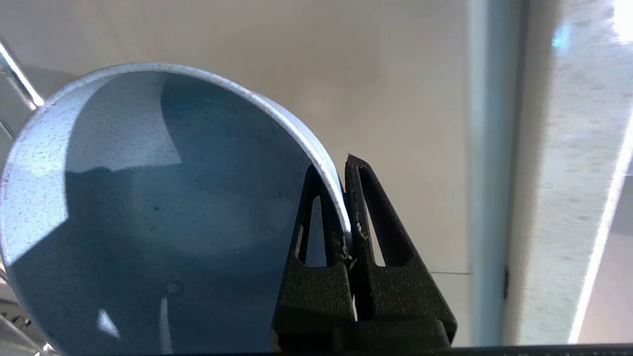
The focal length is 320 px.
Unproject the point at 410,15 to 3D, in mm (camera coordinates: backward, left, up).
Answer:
(-183, -55, 98)

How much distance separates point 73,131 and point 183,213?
60 millimetres

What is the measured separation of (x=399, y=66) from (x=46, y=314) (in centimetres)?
22.0

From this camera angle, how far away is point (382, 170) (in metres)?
0.250

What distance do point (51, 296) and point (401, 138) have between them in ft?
0.702

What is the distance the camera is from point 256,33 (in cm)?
21.3

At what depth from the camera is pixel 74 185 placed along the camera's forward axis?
141 millimetres

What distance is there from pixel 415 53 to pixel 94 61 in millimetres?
253

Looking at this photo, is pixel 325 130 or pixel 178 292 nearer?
pixel 178 292

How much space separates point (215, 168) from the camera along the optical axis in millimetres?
159

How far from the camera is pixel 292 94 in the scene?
23.2 centimetres

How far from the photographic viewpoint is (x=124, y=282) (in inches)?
6.14

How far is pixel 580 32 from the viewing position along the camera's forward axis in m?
0.147

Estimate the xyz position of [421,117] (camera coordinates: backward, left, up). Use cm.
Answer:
(-21.7, -7.3, 4.5)

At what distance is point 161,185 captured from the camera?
15.9 centimetres

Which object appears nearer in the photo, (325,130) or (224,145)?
(224,145)

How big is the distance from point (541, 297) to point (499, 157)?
5.06 inches

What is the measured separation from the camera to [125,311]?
0.153 metres

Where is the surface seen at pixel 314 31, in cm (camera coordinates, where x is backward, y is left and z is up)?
(-20.2, 0.0, 9.7)

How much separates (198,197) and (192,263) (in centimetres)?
3.6

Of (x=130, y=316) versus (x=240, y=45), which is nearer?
(x=130, y=316)
